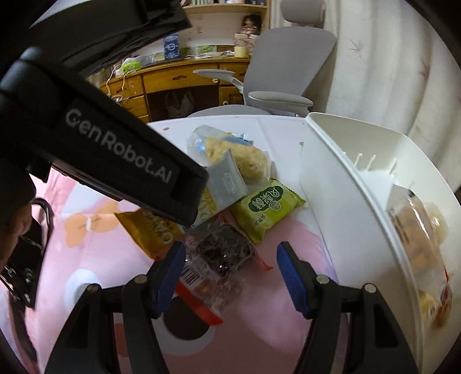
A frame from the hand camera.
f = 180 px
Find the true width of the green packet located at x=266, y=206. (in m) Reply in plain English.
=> The width across the green packet located at x=266, y=206 works out to 0.039 m.
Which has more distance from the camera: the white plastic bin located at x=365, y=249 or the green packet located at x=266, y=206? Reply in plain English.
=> Out of the green packet located at x=266, y=206 and the white plastic bin located at x=365, y=249, the one further from the camera is the green packet.
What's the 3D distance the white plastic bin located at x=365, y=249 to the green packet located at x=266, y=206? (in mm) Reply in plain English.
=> The segment joining the white plastic bin located at x=365, y=249 and the green packet located at x=266, y=206 has a length of 103 mm.
